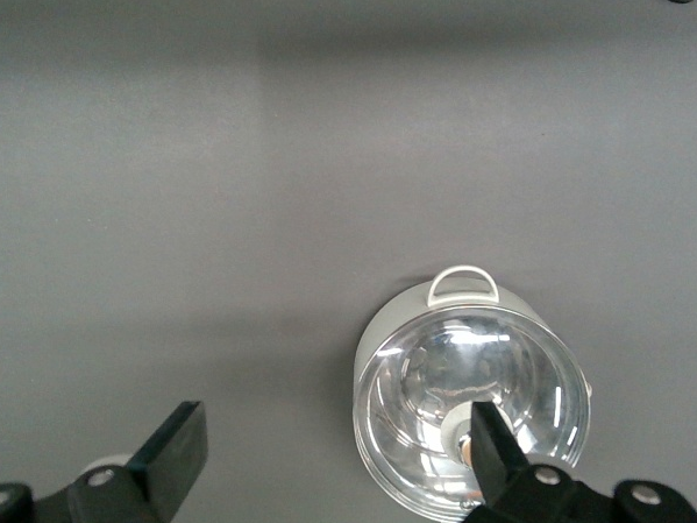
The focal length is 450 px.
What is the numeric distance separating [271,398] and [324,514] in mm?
186

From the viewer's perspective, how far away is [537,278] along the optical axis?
1.838 feet

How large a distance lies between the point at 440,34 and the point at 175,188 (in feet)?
1.215

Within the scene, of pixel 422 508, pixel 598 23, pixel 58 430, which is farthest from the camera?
pixel 58 430

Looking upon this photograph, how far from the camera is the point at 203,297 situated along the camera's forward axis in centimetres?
58.7

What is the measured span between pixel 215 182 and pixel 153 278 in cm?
15.2

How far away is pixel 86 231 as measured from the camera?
0.580 metres

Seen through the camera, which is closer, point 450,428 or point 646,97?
point 450,428

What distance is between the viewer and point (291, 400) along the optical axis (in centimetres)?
60.5

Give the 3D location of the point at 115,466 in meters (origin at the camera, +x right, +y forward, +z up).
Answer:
(-0.058, 0.113, -0.051)

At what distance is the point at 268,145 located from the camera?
55.0 centimetres

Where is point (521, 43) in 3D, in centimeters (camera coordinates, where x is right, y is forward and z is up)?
(20.3, 51.6, 25.5)

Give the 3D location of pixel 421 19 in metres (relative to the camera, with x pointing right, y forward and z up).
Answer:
(0.085, 0.518, 0.282)

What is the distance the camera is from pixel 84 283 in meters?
0.592

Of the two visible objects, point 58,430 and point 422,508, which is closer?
point 422,508

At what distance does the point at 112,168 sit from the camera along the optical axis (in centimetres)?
56.5

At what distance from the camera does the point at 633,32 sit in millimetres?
507

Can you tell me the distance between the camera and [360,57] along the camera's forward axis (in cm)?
52.8

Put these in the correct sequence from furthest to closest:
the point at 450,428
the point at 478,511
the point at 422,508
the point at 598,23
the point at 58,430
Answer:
the point at 58,430 → the point at 598,23 → the point at 422,508 → the point at 450,428 → the point at 478,511

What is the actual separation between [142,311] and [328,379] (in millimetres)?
260

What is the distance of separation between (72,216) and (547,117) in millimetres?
602

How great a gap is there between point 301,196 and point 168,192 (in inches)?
6.63

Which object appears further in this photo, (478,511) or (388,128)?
(388,128)
